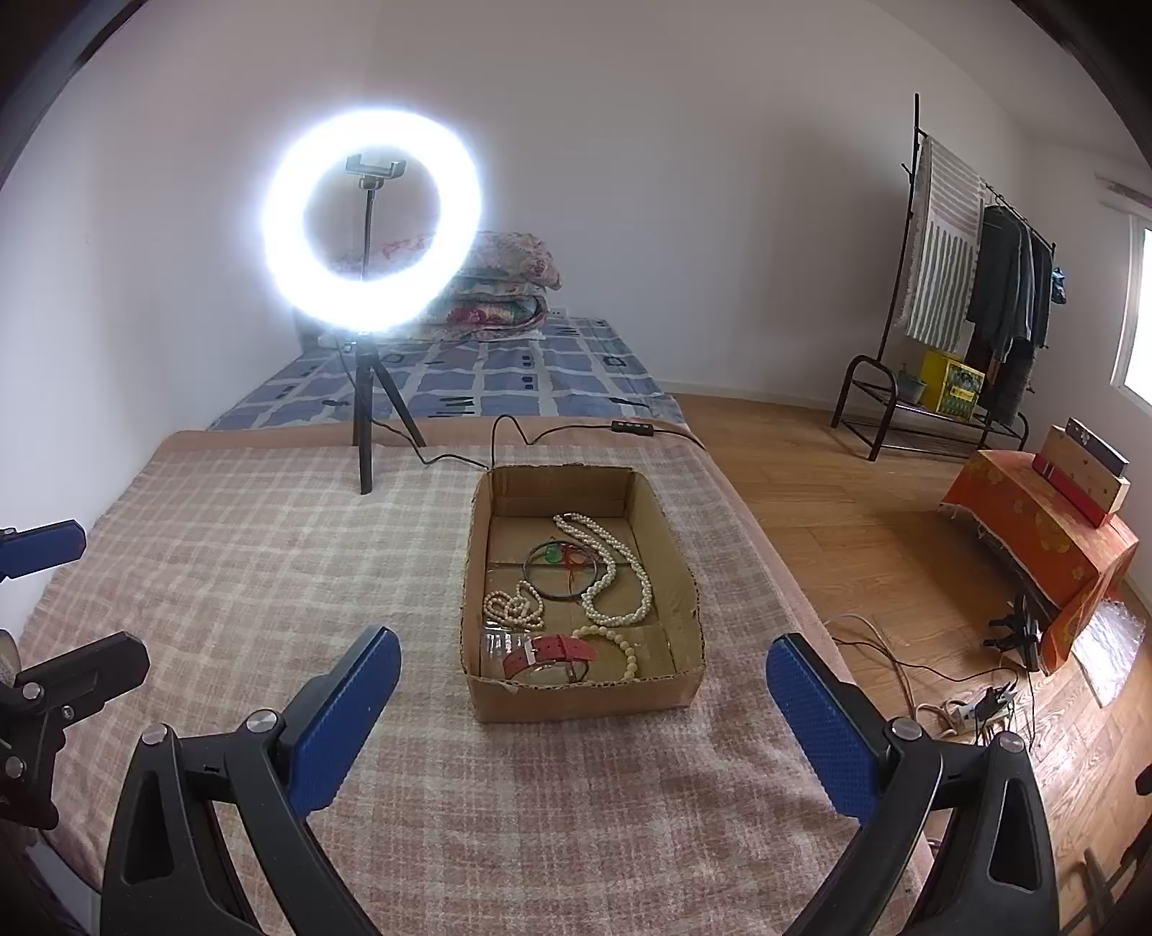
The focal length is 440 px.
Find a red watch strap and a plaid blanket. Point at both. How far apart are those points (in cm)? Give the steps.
Red watch strap: at (558, 648), depth ≈ 27.9 cm
Plaid blanket: at (245, 564), depth ≈ 37.9 cm
Offset across the image ≈ 35.0 cm
Depth offset = 37.9 - 27.9 = 10.0 cm
Straight-line distance = √(offset across the image² + depth offset²) = √(35.0² + 10.0²) = 36.4 cm
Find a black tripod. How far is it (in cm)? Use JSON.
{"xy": [374, 177], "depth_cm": 35.2}
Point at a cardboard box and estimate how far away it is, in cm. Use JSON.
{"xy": [518, 502], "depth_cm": 47.9}
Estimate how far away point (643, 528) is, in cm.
44.7
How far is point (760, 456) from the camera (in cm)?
144.8
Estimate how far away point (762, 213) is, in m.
1.451
